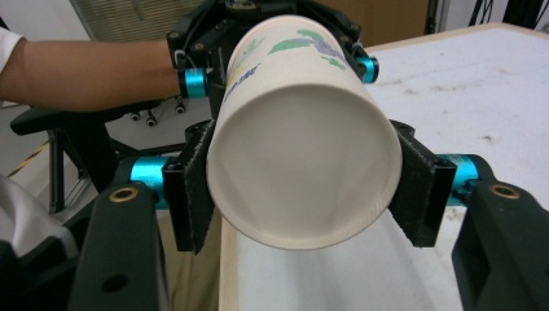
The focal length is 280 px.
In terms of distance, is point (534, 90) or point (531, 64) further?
point (531, 64)

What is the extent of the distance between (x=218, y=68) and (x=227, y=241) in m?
0.148

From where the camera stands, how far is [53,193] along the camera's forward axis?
1.156m

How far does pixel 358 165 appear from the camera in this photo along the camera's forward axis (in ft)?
0.266

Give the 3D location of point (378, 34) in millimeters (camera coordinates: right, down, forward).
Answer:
(649, -750, 1739)

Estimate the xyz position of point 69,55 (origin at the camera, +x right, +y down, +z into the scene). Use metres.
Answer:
(-0.219, -0.107, 0.298)

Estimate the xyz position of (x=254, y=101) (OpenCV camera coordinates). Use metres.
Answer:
(-0.005, -0.013, 0.071)

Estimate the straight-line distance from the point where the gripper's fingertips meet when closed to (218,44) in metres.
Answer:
0.090

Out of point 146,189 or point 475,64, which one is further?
point 475,64

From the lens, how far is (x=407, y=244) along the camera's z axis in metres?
0.205

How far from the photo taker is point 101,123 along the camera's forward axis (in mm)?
424

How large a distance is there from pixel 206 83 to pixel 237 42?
3.7 centimetres

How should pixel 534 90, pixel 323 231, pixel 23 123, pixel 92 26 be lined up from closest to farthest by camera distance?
pixel 323 231
pixel 534 90
pixel 23 123
pixel 92 26

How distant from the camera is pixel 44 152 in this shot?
137.8 centimetres

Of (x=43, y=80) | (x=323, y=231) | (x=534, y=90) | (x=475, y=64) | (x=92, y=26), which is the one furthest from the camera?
(x=92, y=26)

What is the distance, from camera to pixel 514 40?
46.4cm

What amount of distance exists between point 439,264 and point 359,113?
0.169 m

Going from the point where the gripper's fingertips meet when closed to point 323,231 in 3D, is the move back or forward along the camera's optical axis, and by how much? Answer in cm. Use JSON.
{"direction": "back", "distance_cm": 2.1}

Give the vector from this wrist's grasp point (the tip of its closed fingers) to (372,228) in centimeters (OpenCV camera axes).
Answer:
(6.8, 5.1, 10.9)

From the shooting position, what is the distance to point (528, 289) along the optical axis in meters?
0.047

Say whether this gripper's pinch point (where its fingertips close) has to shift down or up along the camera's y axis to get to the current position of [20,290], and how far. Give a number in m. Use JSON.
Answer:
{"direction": "down", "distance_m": 0.020}

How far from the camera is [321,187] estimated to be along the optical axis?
0.084 m

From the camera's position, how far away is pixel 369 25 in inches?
66.96

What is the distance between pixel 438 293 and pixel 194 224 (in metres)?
0.171

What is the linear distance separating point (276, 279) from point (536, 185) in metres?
0.222

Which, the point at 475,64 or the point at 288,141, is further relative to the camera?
the point at 475,64

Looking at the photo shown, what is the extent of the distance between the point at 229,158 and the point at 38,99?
348mm
